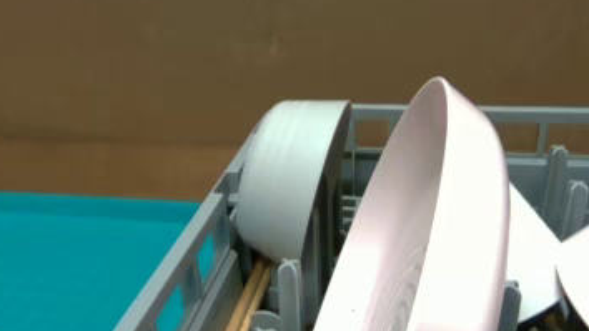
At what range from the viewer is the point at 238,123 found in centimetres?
64.6

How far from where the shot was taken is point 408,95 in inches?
23.34

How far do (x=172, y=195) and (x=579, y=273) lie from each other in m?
0.384

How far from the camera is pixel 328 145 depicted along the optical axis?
305mm

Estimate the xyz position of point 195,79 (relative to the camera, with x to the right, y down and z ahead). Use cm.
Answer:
(-11.7, -10.2, 62.9)

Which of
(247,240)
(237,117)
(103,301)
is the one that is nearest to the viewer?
(247,240)

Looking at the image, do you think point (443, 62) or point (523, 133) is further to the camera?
point (443, 62)

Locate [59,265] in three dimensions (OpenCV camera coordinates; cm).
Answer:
(-19.6, 8.3, 43.6)

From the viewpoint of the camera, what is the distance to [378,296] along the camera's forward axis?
267mm

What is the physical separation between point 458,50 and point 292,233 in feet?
1.123

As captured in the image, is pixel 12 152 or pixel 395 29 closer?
pixel 395 29

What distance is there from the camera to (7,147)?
0.689 m

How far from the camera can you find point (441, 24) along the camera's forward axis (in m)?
0.553

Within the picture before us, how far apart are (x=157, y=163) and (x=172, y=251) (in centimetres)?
35.5

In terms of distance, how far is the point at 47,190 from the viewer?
1.878ft

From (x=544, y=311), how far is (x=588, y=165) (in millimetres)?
186

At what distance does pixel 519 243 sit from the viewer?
289mm
